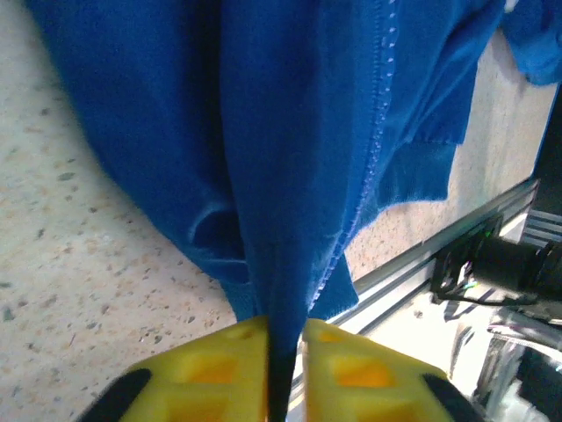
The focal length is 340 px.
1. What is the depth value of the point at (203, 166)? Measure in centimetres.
11.9 centimetres
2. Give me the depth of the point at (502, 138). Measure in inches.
16.2 inches
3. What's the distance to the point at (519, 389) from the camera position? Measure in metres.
1.170 metres
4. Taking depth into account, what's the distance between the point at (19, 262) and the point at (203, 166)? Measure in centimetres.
6.5 centimetres
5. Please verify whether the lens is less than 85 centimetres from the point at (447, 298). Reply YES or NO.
YES
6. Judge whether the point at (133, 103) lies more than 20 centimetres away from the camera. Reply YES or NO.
NO
